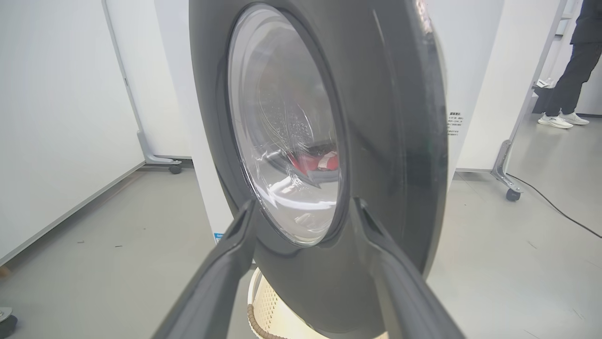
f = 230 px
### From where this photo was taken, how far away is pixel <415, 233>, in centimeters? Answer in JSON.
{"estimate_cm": 10.0}

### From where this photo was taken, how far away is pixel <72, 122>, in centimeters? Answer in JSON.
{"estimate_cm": 76.3}

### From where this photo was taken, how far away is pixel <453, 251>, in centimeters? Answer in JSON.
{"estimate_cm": 67.0}

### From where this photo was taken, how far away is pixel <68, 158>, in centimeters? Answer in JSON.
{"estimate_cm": 76.2}

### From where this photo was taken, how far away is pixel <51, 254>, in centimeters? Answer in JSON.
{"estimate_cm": 66.9}

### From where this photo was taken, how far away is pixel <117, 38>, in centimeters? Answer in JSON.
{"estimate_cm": 87.5}

